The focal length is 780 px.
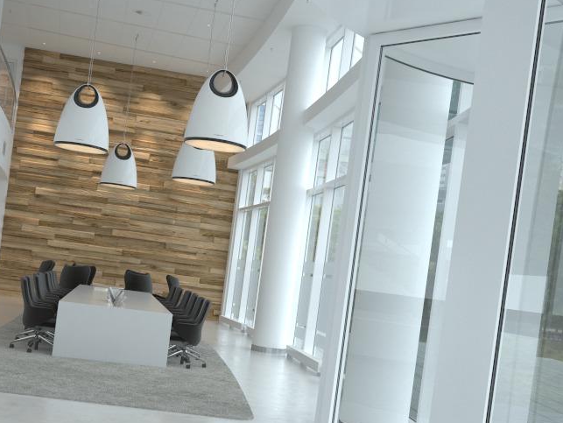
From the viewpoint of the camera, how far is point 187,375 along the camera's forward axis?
9.84 meters

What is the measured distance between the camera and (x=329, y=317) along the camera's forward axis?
5369 millimetres

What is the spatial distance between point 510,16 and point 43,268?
659 inches

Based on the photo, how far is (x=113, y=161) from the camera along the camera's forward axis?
18.2 m

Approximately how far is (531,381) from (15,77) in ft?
68.8

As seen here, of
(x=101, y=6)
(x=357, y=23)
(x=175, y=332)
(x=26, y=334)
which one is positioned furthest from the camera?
(x=101, y=6)

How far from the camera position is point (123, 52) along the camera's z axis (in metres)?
20.4

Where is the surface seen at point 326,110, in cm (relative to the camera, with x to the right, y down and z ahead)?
(74, -167, 1325)

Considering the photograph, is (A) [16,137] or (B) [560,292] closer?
(B) [560,292]

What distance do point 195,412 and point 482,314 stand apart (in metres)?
5.51

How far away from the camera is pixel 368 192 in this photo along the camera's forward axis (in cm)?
530

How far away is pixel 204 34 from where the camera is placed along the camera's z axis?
1810 centimetres

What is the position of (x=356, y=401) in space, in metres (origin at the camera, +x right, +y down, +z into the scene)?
(0.50, 1.26, 5.09)

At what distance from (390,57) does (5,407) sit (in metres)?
4.24

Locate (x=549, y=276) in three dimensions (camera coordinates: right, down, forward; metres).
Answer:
(0.75, 0.18, 2.20)

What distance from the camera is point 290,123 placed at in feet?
48.3

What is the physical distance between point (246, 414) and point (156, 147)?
14839mm

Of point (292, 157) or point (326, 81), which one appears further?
point (326, 81)

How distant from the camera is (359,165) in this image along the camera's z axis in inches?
210

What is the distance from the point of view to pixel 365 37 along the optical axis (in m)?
5.53

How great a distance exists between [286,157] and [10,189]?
967 centimetres

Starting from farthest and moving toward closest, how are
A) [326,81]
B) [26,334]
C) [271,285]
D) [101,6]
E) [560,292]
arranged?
[101,6] > [326,81] > [271,285] > [26,334] > [560,292]

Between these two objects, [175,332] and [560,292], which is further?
[175,332]
